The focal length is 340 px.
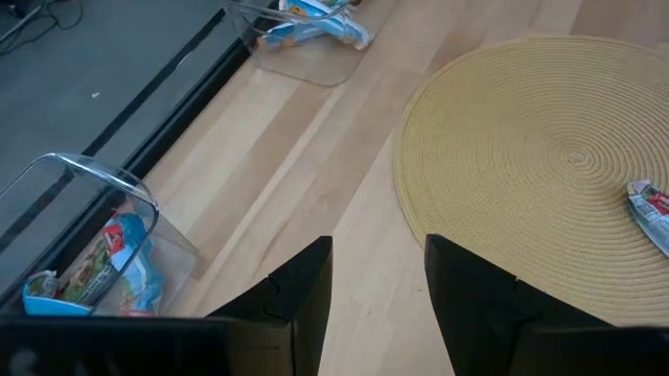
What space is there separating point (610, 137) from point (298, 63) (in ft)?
1.26

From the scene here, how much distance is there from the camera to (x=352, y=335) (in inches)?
11.38

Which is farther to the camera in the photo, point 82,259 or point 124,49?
point 124,49

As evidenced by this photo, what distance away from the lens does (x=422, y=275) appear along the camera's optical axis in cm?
30.7

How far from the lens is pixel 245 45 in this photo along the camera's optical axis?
49.2 centimetres

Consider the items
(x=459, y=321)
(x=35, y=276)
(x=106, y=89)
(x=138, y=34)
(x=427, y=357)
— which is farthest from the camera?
(x=138, y=34)

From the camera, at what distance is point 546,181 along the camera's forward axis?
0.34 meters

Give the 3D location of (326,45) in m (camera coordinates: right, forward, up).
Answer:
(-0.016, 0.488, 0.212)

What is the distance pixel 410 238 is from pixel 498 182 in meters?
0.11

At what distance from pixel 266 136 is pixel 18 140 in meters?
2.27

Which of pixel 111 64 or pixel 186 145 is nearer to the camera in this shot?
pixel 186 145

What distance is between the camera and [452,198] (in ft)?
1.12

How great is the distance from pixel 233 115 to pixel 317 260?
392mm

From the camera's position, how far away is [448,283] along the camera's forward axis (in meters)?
0.09

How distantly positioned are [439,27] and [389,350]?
426 millimetres

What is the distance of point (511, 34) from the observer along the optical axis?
45.1 cm

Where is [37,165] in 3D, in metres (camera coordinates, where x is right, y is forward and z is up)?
(-0.267, 0.297, 0.023)

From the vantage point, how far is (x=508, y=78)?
409mm

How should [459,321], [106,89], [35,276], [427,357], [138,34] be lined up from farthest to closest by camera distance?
[138,34], [106,89], [35,276], [427,357], [459,321]

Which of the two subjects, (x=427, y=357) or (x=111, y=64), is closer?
(x=427, y=357)

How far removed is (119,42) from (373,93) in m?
2.57

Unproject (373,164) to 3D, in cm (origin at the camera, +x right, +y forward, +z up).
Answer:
(4.0, 37.3, 3.0)

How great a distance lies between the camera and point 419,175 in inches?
14.09
